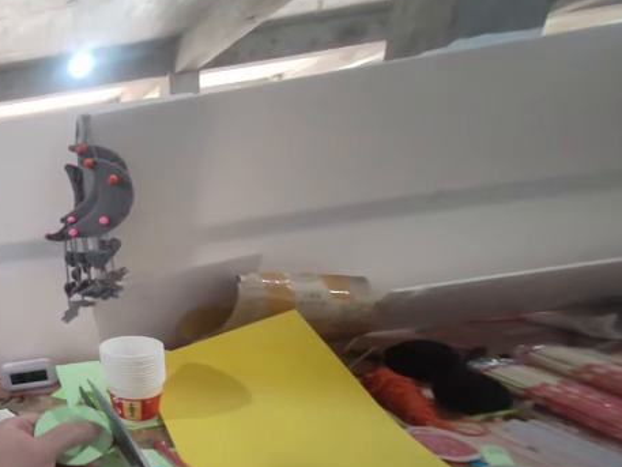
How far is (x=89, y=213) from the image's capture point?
46.5 cm

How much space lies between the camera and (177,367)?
1.815 ft

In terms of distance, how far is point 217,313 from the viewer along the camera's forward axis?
0.69m

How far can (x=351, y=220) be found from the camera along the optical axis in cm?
73.9

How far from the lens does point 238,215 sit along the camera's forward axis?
2.105ft

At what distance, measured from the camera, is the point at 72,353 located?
595 mm

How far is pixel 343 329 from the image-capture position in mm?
730

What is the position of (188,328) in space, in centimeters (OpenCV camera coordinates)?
(-13.6, 17.4, 68.3)

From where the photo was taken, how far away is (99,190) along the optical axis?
460 mm

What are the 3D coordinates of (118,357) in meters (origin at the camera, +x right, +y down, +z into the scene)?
(-0.162, 0.165, 0.451)

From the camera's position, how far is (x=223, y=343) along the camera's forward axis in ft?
1.83

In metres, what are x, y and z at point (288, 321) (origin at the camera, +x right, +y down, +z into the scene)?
(-0.007, 0.124, 0.566)
